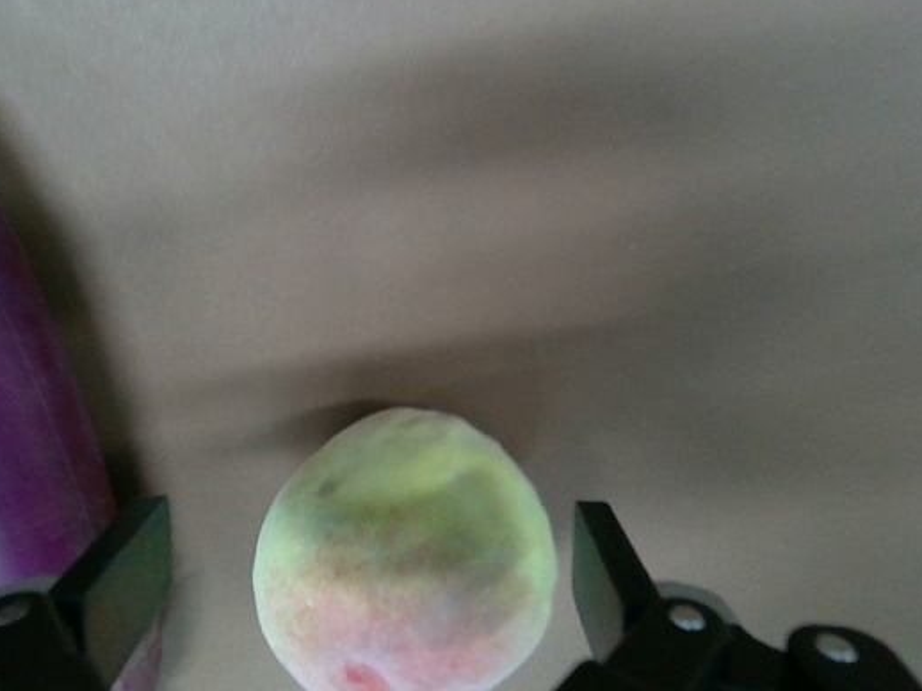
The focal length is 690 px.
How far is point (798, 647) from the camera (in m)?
0.096
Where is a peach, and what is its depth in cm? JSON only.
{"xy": [404, 574], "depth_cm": 15.5}
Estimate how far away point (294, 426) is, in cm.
21.2
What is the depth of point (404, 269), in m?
0.195
